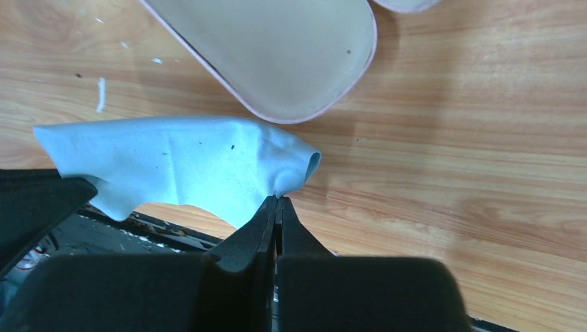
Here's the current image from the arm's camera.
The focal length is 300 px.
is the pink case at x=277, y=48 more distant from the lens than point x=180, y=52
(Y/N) N
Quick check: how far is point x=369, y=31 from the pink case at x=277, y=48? approx 4cm
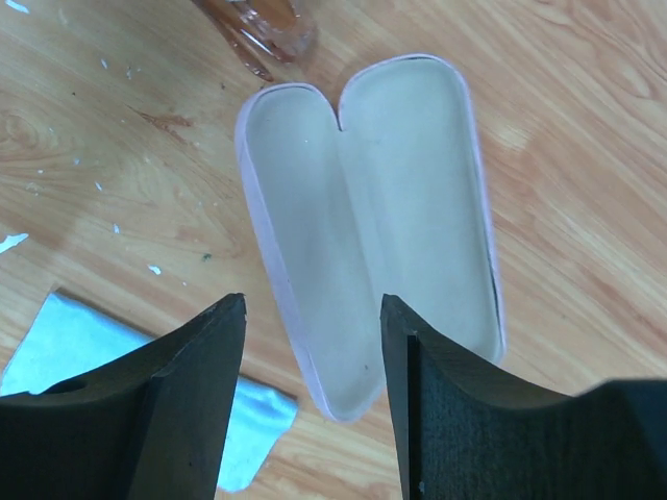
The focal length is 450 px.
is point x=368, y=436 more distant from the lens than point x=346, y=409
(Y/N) Y
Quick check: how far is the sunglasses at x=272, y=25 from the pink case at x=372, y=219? approx 11cm
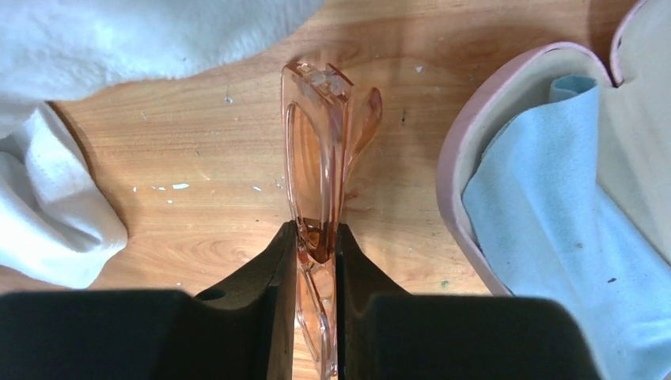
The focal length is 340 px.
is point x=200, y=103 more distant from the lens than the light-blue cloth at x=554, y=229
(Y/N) Y
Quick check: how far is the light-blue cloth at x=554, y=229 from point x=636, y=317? approx 7cm
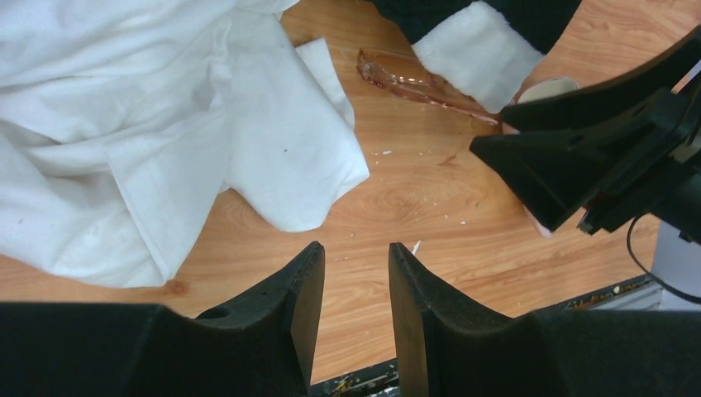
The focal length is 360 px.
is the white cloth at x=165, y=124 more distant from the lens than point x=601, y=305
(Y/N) N
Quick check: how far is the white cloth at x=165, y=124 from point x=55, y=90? approx 5cm
